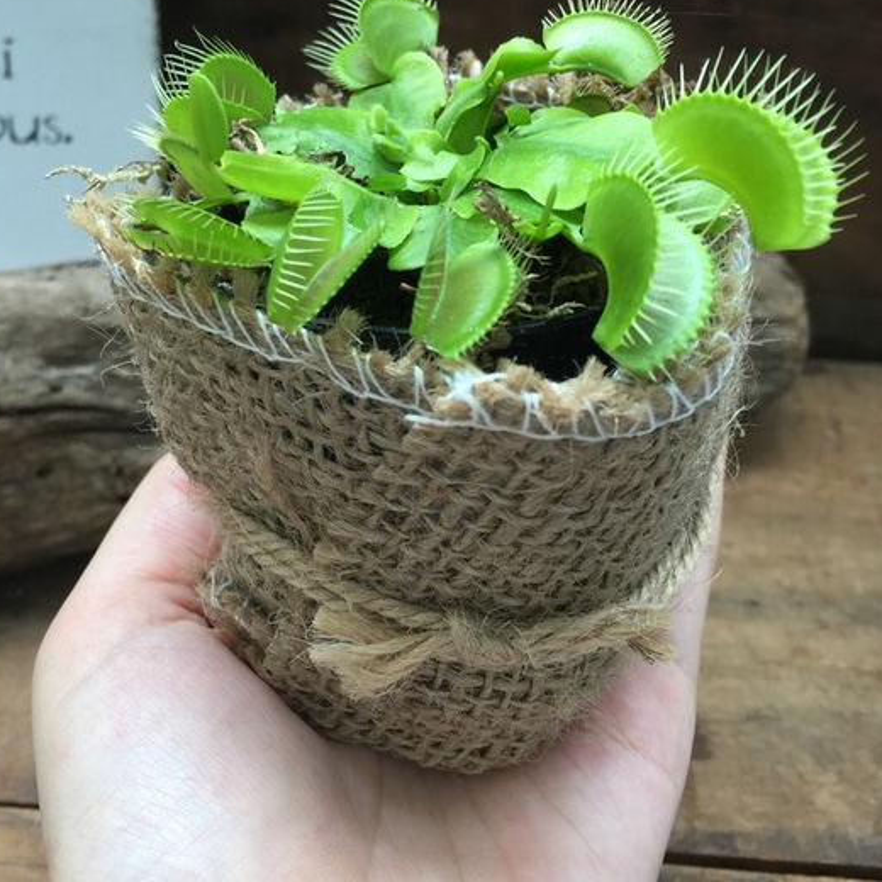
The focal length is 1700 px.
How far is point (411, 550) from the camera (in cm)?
23.8
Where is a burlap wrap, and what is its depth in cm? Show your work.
Position in the image: (433, 518)
Edge pixels: (168, 446), (682, 579)
Size in the image = sqrt((682 - 168)**2 + (579 - 446)**2) = 531 px
Physical size ~ 7.5 cm
Depth = focal length * physical size / size in the image = 1700 * 7.5 / 531 = 24.0 cm
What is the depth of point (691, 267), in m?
0.214
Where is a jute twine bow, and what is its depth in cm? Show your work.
Position in the image: (457, 635)
Edge pixels: (246, 553), (670, 618)
Size in the image = sqrt((670 - 246)**2 + (618 - 553)**2) = 429 px
Physical size ~ 6.1 cm
Depth = focal length * physical size / size in the image = 1700 * 6.1 / 429 = 24.2 cm
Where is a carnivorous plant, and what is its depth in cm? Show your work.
Position in the image: (491, 172)
Edge pixels: (155, 167), (852, 177)
Size in the image = sqrt((852 - 155)**2 + (177 - 167)**2) = 697 px
Physical size ~ 9.6 cm
Depth = focal length * physical size / size in the image = 1700 * 9.6 / 697 = 23.4 cm
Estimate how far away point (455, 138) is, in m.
0.251
